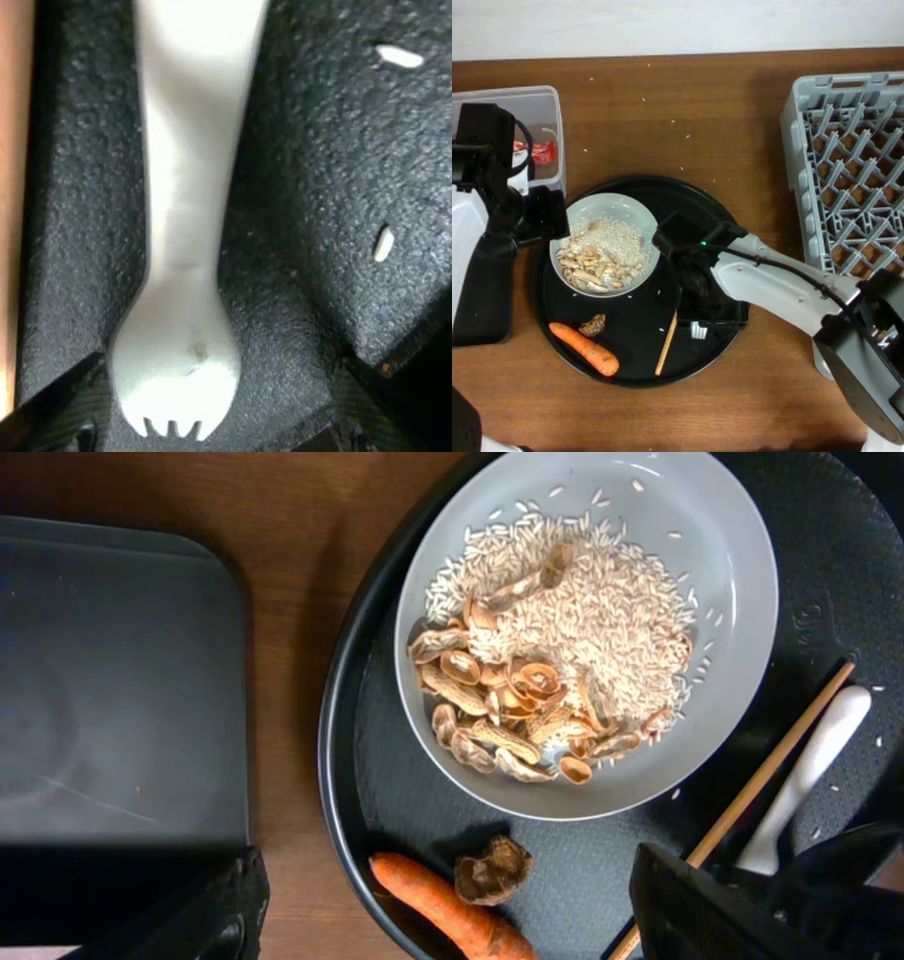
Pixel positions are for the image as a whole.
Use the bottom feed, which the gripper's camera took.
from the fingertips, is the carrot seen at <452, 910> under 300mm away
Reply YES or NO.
YES

